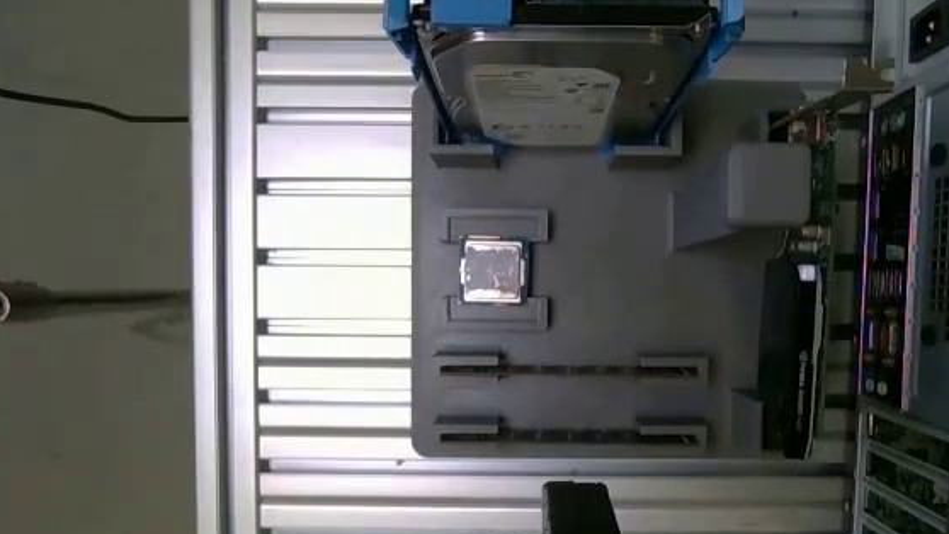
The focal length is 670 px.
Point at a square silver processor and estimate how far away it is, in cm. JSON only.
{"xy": [490, 262], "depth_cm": 35.8}
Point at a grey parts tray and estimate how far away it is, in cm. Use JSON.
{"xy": [626, 342], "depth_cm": 37.0}
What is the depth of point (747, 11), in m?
0.370
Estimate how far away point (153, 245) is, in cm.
117.3
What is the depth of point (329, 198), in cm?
37.6
